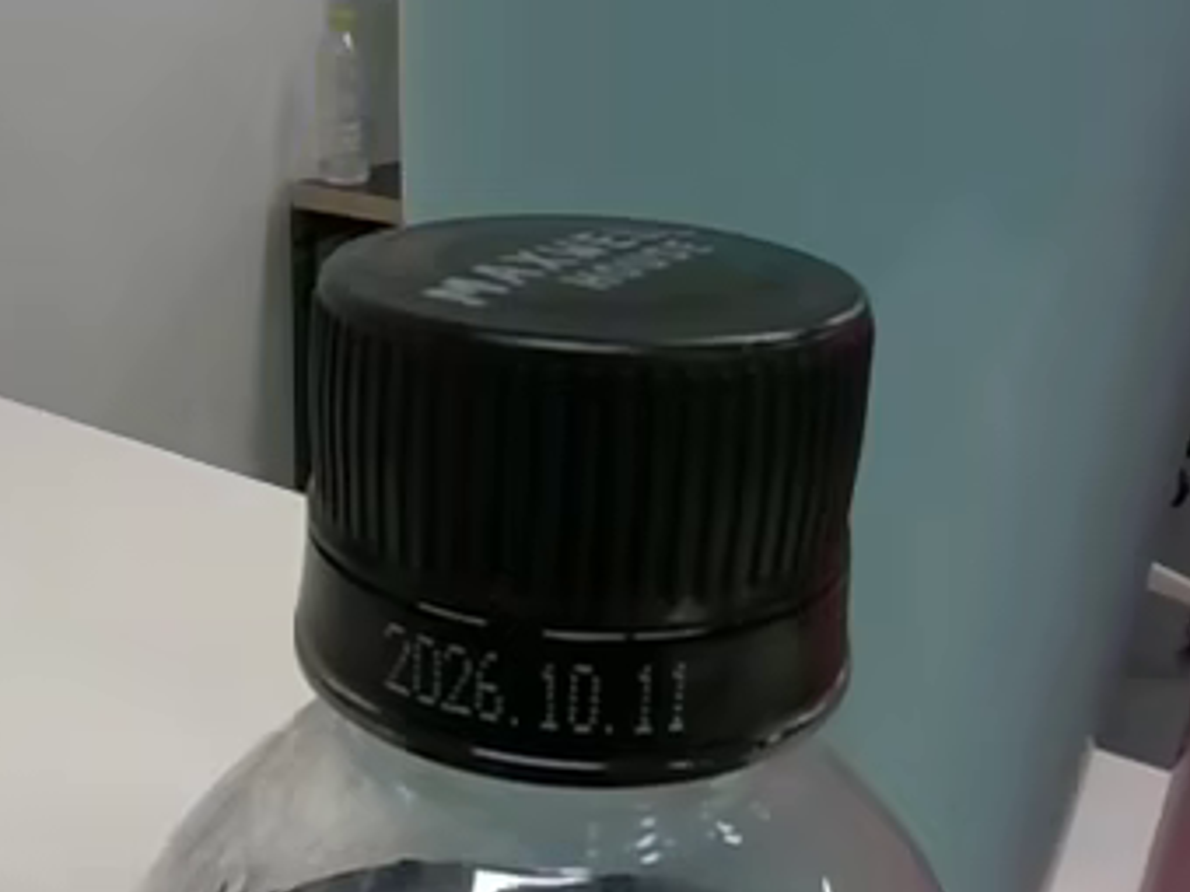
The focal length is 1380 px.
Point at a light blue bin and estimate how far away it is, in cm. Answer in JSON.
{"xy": [1041, 64], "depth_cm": 18.1}
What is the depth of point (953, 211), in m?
0.190
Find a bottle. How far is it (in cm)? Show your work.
Pixel: (341, 134)
Endpoints: (333, 8), (345, 183)
Apparent size = √((345 − 333)² + (183 − 8)²) = 175 px
Real size ≈ 21.3 cm
Depth = focal length × real size ÷ apparent size = 1380 × 21.3 ÷ 175 = 168.0 cm
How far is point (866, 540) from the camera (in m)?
0.216
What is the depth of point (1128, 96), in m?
0.186
